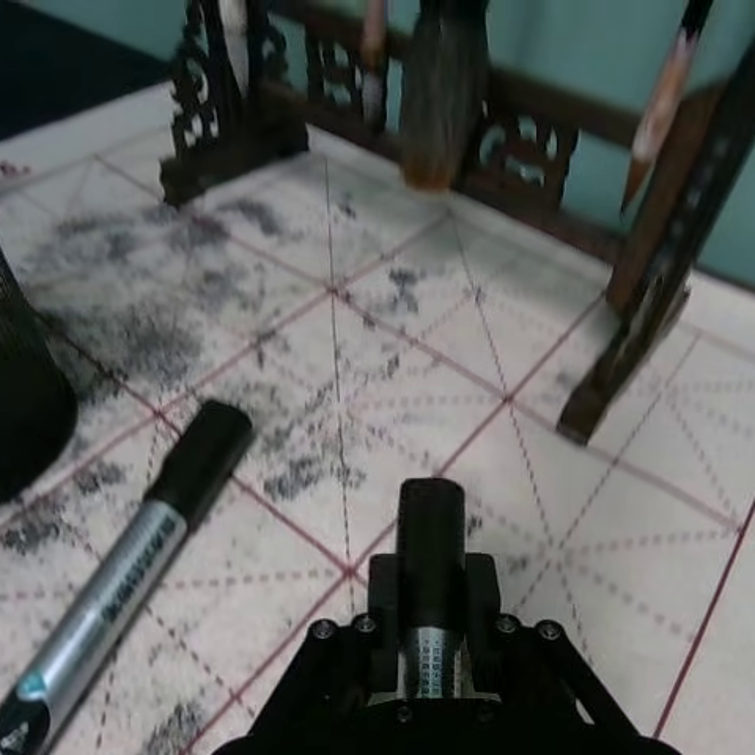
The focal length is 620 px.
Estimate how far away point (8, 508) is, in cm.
20.9
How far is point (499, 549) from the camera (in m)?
0.210
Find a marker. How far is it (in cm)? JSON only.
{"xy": [214, 441], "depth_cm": 21.5}
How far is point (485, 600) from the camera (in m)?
0.150
